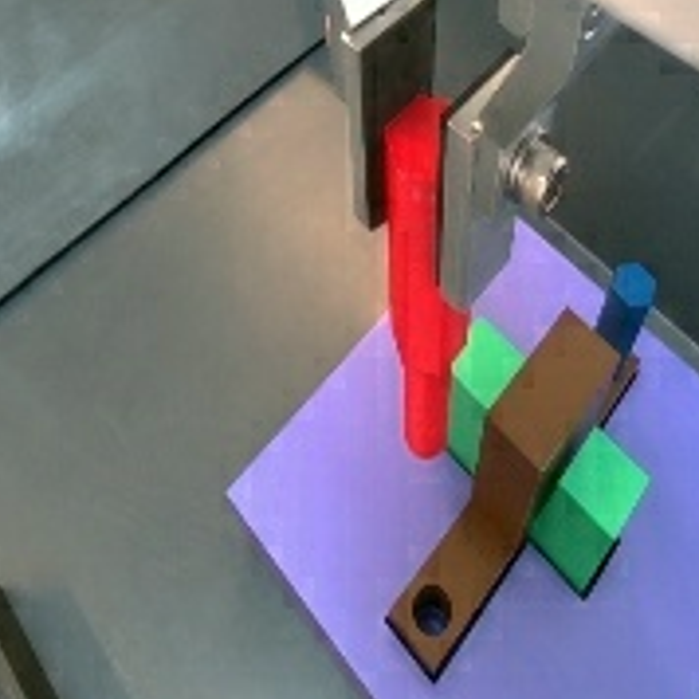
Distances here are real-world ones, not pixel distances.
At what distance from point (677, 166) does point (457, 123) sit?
0.33m

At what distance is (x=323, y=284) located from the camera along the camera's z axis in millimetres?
458

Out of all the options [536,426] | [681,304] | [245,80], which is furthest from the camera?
[245,80]

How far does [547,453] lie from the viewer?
24.7 centimetres

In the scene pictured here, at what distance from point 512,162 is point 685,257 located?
13.66 inches

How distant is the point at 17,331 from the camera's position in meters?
0.46

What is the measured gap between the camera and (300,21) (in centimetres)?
56.1

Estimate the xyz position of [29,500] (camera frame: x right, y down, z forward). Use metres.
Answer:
(-0.202, 0.072, 0.402)

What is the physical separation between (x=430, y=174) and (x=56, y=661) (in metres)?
0.33

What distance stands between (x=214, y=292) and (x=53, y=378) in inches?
4.63

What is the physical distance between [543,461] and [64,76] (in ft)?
1.38

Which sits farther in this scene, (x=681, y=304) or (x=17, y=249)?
(x=17, y=249)

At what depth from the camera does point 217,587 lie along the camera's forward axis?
0.37 meters

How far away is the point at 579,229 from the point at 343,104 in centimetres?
21.8

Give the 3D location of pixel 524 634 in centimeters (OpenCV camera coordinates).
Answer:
(8.6, 10.5, 29.4)

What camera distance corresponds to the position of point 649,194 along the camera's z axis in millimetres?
398

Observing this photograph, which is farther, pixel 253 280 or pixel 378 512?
pixel 253 280

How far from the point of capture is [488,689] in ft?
0.94

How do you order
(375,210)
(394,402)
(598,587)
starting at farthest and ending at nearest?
(394,402)
(598,587)
(375,210)

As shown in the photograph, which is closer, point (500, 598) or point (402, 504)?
point (500, 598)

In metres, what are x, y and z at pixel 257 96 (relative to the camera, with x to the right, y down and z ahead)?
(-0.080, -0.168, 0.549)

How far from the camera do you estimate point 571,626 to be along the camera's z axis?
294 mm

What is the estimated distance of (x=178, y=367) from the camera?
43.6 centimetres
